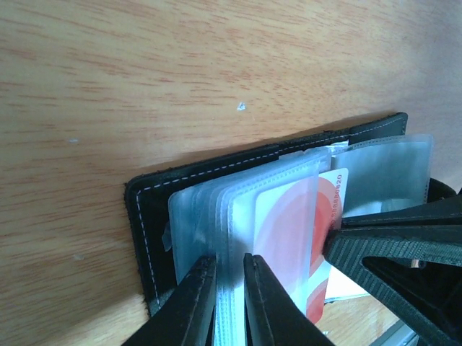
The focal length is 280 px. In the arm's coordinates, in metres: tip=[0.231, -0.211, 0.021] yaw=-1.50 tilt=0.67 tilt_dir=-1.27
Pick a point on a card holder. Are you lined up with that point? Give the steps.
Card holder: at (148, 191)
Going straight down, the gripper lands at: (230, 270)
Error right in the picture ~ -0.023 m
Error up in the picture ~ 0.031 m
Picture right, in the arm's axes = (cos(yaw), sin(yaw)) = (cos(-1.50), sin(-1.50)) = (0.071, -0.997)
Picture up, in the arm's axes = (-sin(yaw), cos(yaw)) = (0.997, 0.071)
Move = error right * picture right + error up * picture up = -0.023 * (0.071, -0.997) + 0.031 * (0.997, 0.071) = (0.029, 0.025) m
New position = tip + move = (0.231, -0.211) + (0.029, 0.025) = (0.260, -0.186) m
Length of the move = sqrt(0.029**2 + 0.025**2) = 0.038 m
Lined up (within 0.02 m)? 0.038 >= 0.02, so no
